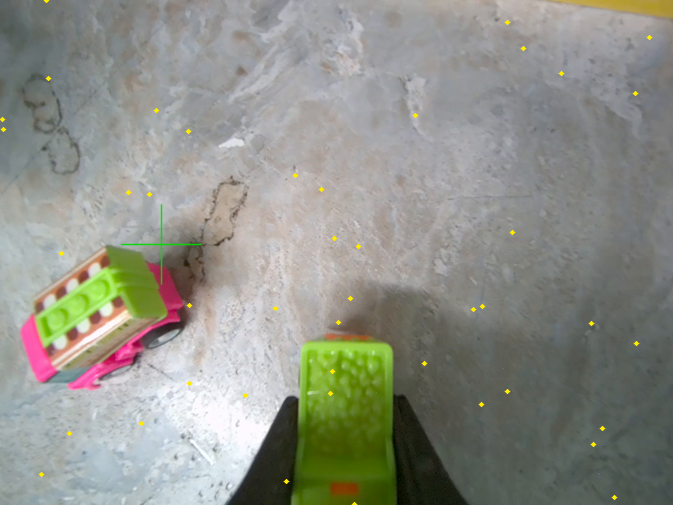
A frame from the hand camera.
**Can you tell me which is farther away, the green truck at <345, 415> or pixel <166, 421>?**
pixel <166, 421>

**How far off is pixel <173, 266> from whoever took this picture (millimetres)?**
120 mm

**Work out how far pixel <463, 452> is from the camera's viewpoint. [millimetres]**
99 mm

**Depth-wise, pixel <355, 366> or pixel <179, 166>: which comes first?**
pixel <355, 366>

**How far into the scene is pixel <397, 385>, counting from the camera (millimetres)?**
104 mm

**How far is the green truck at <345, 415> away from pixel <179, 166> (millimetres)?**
115 mm

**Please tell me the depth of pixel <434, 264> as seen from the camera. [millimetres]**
108 mm

